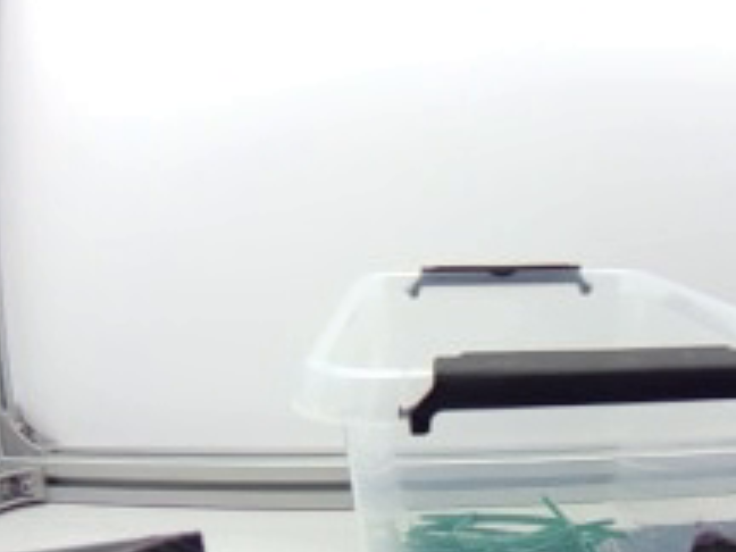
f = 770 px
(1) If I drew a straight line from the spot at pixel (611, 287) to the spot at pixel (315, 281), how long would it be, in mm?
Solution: 242
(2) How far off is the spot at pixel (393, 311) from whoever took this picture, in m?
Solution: 0.499
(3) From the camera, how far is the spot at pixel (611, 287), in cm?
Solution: 48.9
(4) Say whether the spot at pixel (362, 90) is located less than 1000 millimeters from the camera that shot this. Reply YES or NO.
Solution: YES
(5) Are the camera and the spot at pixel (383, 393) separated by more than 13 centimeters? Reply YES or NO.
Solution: YES
